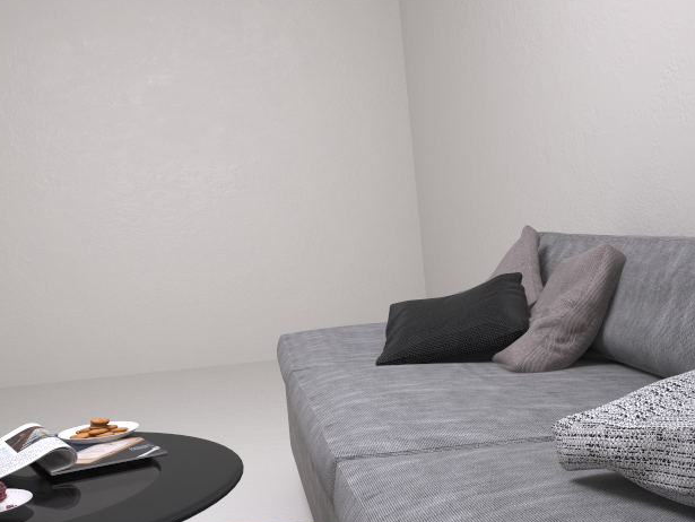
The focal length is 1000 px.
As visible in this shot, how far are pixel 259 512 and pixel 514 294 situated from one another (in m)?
1.04

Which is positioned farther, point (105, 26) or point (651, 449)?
point (105, 26)

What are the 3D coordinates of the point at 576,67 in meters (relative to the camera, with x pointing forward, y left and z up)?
(3.59, -0.82, 0.69)

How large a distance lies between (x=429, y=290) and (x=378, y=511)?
5.10 meters

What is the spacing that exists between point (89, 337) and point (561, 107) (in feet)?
12.3

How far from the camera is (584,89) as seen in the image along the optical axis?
3539 mm

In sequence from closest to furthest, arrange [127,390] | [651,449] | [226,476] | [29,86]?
[651,449] < [226,476] < [127,390] < [29,86]

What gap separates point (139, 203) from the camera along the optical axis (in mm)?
6428

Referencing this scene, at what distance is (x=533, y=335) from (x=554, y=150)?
1603 millimetres

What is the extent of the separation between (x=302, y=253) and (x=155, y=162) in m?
1.13

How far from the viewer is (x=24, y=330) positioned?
636 cm

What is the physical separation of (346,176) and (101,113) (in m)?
1.65

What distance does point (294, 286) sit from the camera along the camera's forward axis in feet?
21.6

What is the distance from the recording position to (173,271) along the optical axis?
6.47 meters

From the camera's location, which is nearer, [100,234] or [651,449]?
[651,449]

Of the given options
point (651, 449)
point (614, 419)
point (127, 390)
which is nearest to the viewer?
point (651, 449)

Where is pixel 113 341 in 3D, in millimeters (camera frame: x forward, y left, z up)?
(6434, 1510, -521)

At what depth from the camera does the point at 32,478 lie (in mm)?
1829

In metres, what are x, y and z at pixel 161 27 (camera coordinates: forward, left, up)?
(6.41, 1.22, 1.52)

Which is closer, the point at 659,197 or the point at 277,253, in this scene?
the point at 659,197

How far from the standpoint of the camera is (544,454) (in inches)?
64.8

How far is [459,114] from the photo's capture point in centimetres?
532

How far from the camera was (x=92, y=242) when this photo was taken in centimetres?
640
